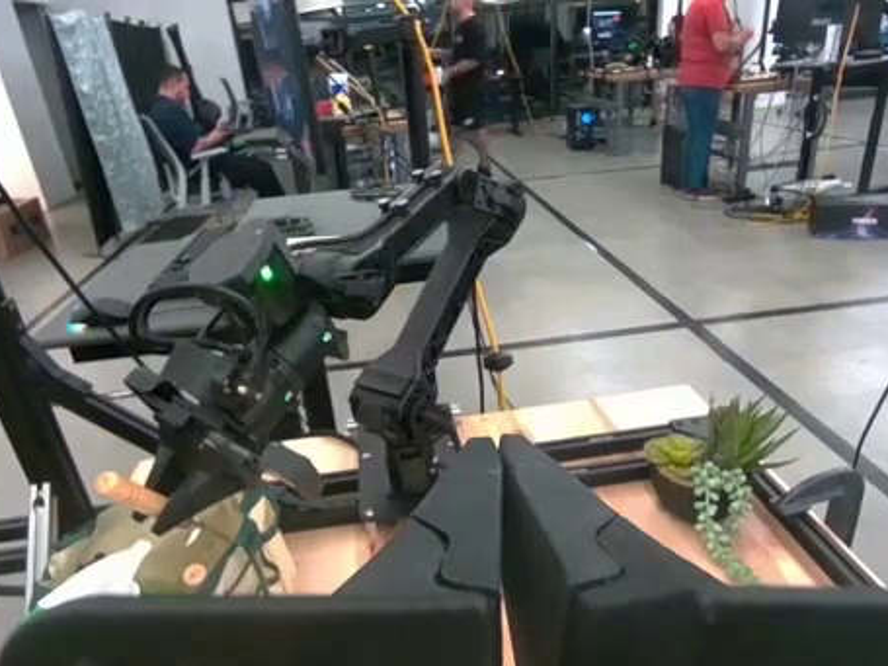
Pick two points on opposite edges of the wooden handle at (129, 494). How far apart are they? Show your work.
Actual size ≈ 5.1 cm
Endpoints: (96, 479), (162, 509)
Size in the image = √((162 - 96)² + (509 - 479)²) = 72 px
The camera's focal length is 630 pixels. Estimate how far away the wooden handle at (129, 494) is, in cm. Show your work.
Depth = focal length × actual size / size in the image = 630 × 5.1 / 72 = 44.6 cm
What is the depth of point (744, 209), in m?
4.433
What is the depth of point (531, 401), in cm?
255.7
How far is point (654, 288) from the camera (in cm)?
344.6
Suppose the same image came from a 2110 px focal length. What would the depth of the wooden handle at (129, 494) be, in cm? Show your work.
Depth = focal length × actual size / size in the image = 2110 × 5.1 / 72 = 149.5 cm
